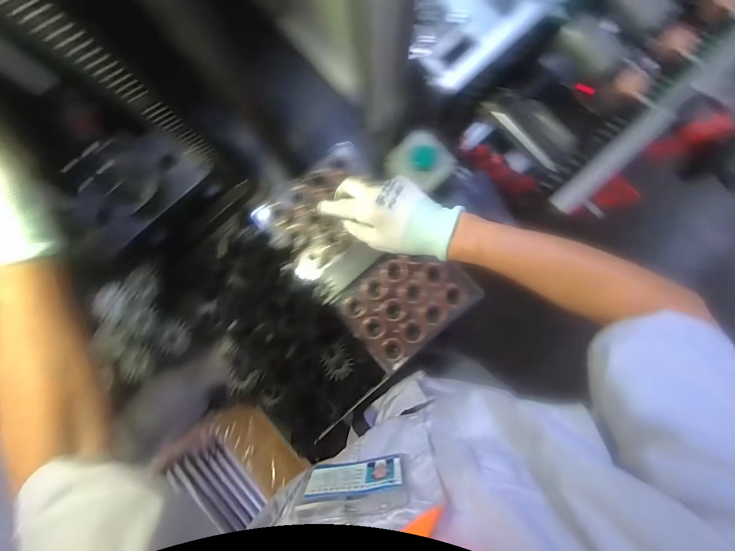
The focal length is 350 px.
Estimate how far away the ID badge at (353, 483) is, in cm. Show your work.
Opposite edges: (302, 495), (405, 480)
Real span ≈ 9.6 cm
Span in the image = sqrt((405 - 302)^2 + (495 - 480)^2) = 104 px
Distance = focal length * real span / span in the image = 350 * 9.6 / 104 = 32.3 cm
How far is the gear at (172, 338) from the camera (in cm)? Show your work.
Opposite edges: (174, 319), (174, 356)
Real span ≈ 5.5 cm
Span in the image = 356 - 319 = 37 px
Distance = focal length * real span / span in the image = 350 * 5.5 / 37 = 52.0 cm
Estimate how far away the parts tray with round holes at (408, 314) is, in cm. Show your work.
Opposite edges: (367, 351), (464, 269)
Real span ≈ 21.4 cm
Span in the image = sqrt((464 - 367)^2 + (351 - 269)^2) = 127 px
Distance = focal length * real span / span in the image = 350 * 21.4 / 127 = 59.0 cm
